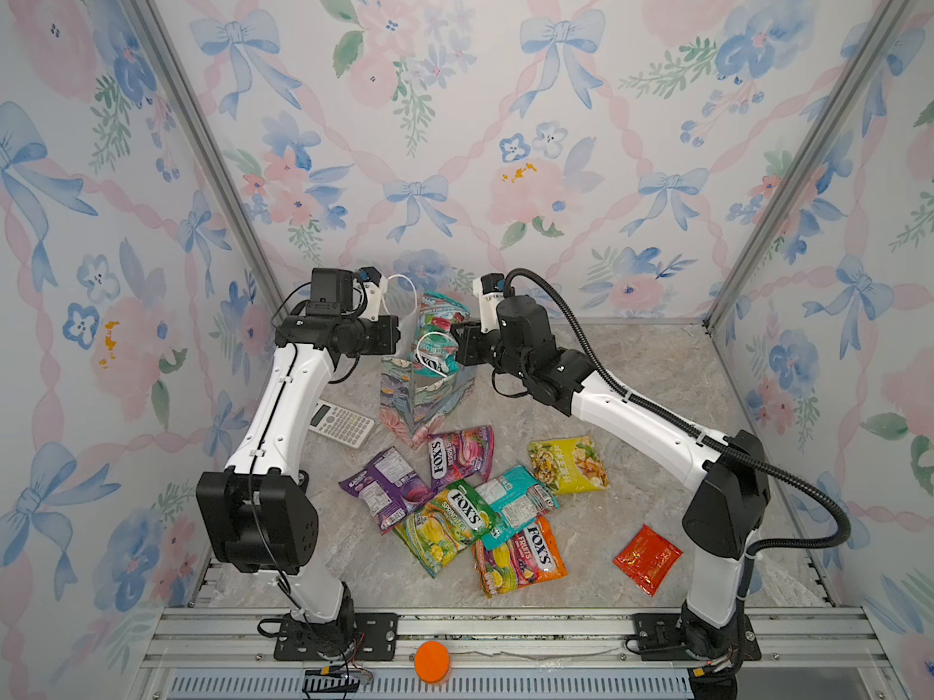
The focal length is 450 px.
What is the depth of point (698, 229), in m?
1.052
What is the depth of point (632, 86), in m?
0.830
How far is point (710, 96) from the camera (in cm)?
84.2
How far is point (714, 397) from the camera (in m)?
1.079
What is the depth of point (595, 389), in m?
0.572
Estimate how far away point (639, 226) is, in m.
1.053
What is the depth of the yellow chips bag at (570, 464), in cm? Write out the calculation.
Real size ~ 15.1 cm
Edge pixels: (535, 470), (604, 459)
Size in pixels = sqrt((604 - 535)**2 + (470 - 459)**2) = 70 px
Depth = focal length * real size / size in pixels = 450 * 15.1 / 70 = 97.1 cm
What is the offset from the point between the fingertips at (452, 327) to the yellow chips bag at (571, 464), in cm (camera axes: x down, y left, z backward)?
27.7, -24.5, -14.5
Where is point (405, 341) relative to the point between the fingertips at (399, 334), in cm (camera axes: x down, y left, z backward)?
1.1, -0.7, -3.7
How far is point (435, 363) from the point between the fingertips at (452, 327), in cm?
7.5
